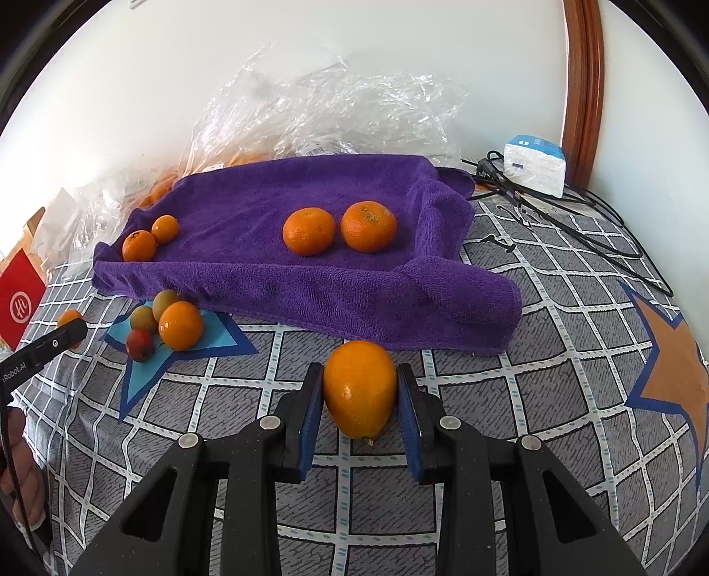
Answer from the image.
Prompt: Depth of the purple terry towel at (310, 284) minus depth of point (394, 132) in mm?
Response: -193 mm

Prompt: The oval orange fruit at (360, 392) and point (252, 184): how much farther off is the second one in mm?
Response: 212 mm

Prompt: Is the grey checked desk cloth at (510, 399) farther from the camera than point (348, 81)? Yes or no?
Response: no

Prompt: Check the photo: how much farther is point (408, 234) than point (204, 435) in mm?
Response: 100 mm

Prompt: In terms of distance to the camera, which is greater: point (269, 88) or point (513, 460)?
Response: point (269, 88)

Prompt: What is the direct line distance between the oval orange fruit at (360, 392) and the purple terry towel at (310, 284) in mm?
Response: 68 mm

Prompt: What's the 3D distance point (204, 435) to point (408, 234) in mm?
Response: 201 mm

